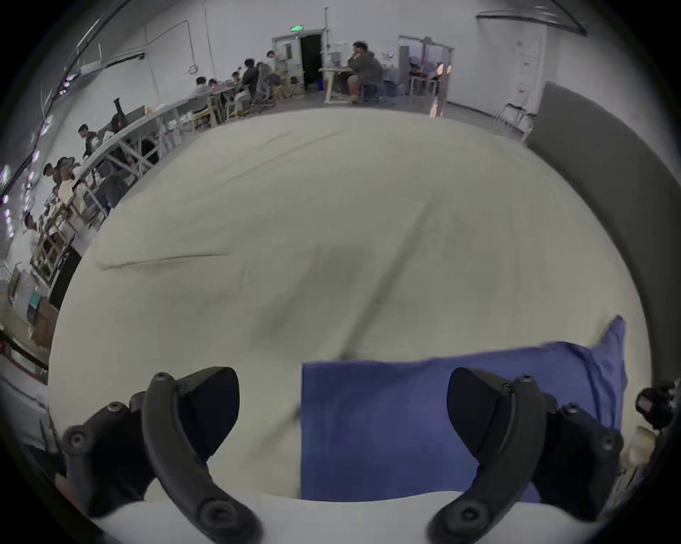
lens-to-spot at pixel <415, 203> distance	11.4 inches
the spot at pixel <226, 334> distance from viewpoint	7.1 inches
depth of the spot at pixel <446, 298>	7.8 inches
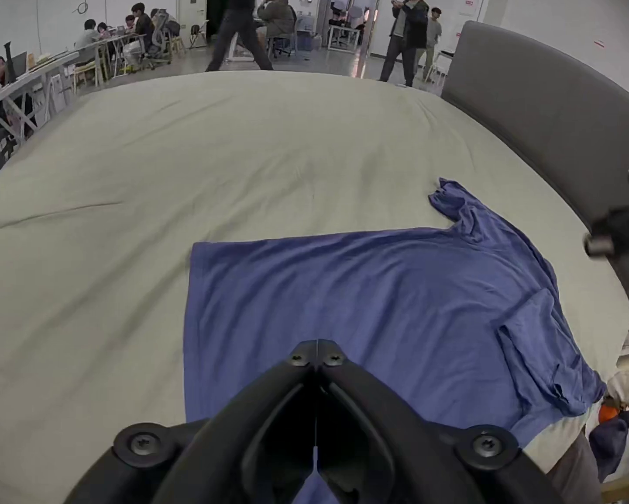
lens-to-spot at pixel <346, 227> distance	13.9 inches
the spot at pixel <457, 393> distance from viewpoint	8.7 inches
depth of the spot at pixel <180, 197>	13.5 inches
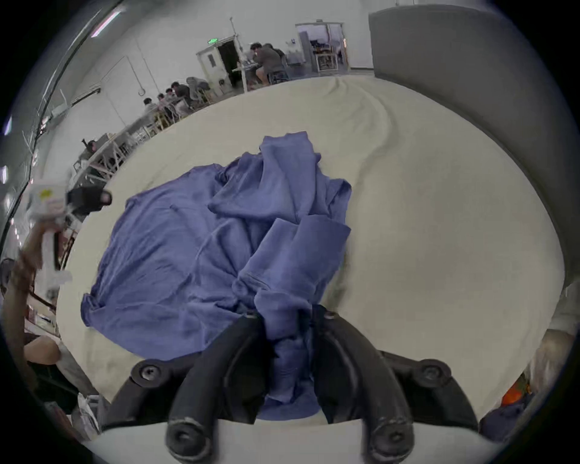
lens-to-spot at pixel <145, 188> distance	14.4 inches
the spot at pixel <410, 223> distance from viewpoint	6.5 inches
depth of the spot at pixel <221, 155>	13.1 inches
